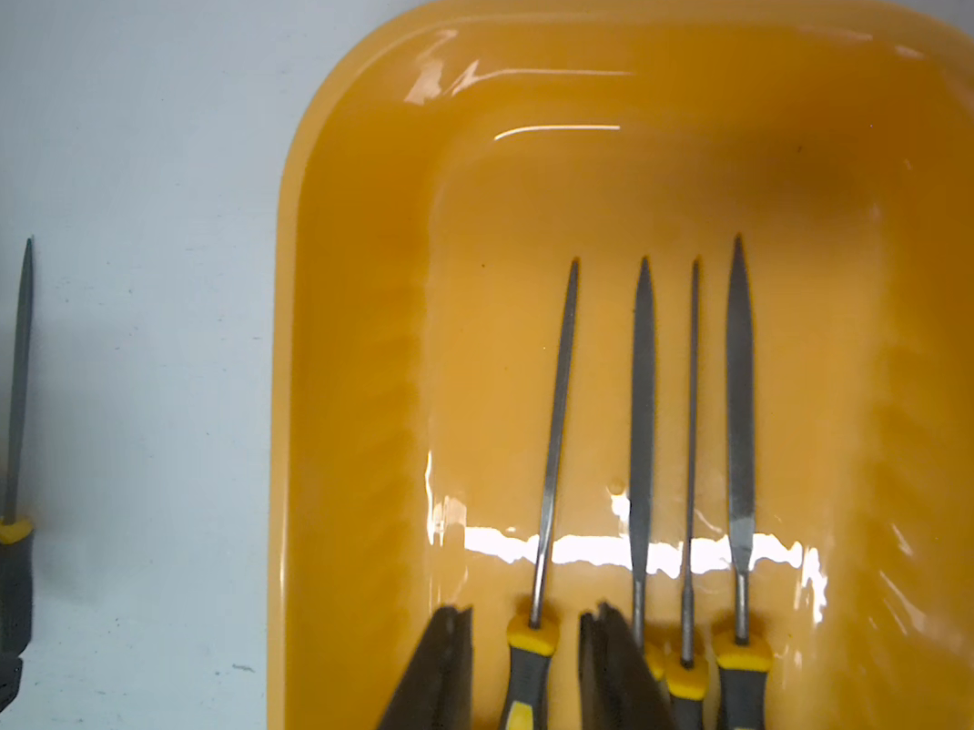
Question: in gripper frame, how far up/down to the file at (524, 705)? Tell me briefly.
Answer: Move 12 cm down.

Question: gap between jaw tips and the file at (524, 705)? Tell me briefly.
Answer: About 13 cm.

